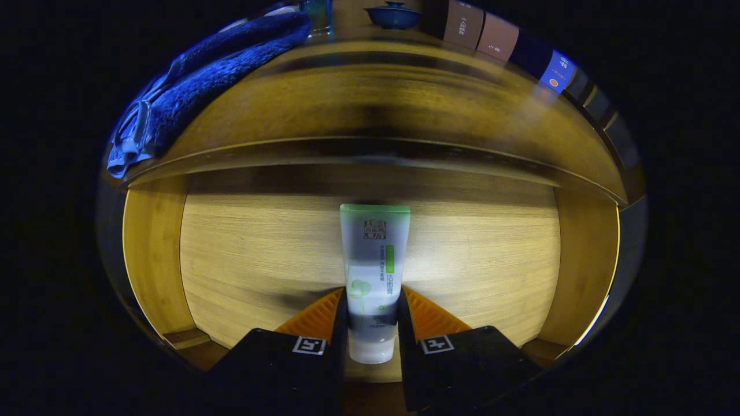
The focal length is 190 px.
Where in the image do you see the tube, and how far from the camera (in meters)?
[374, 271], 0.116 meters

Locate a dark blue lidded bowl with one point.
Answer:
(394, 15)

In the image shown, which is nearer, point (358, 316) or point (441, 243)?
point (358, 316)

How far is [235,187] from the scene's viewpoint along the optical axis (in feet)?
0.50

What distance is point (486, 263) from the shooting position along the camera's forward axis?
0.15 metres

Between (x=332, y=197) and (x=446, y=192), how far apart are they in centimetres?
9.8

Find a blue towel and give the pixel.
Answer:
(203, 75)

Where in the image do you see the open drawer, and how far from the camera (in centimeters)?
(248, 254), 14.6 centimeters

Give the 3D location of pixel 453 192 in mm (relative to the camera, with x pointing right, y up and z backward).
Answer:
(71, 24, -158)

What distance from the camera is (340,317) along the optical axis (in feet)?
0.32

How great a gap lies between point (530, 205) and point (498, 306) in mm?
132

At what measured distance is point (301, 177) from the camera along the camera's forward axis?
15.4 centimetres

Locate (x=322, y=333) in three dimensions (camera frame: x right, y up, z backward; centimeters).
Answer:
(-2.6, -7.0, -7.7)

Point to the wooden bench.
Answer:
[405, 97]

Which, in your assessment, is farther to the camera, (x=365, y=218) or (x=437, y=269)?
(x=437, y=269)

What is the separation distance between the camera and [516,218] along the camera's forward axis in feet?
0.52

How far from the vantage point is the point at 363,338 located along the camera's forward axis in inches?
4.52

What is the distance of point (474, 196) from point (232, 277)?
25.5 centimetres

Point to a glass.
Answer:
(317, 17)

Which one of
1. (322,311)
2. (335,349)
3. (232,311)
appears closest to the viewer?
(335,349)

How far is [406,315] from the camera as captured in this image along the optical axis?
3.89 inches

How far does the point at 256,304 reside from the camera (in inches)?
5.60

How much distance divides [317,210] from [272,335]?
0.378 ft
